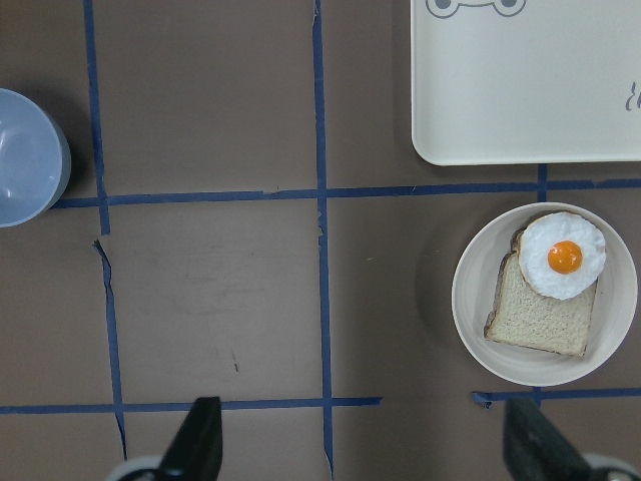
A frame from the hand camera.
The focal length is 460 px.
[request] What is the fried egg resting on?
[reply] The fried egg is resting on a slice of bread.
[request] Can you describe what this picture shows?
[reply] A view from above shows a brown surface marked with a grid of blue tape, with a fried egg and a slice of bread on a round white dish, part of a white tray, part of a light blue bowl, and two dark gripper fingers at the bottom edge.
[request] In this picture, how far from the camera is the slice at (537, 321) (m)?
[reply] 0.506 metres
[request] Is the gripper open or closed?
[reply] The gripper is open, with a wide gap between its fingers.
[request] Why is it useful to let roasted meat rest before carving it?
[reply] Resting helps the meat keep more of its juices when it is cut.
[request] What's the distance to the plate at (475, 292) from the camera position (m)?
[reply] 0.518 metres
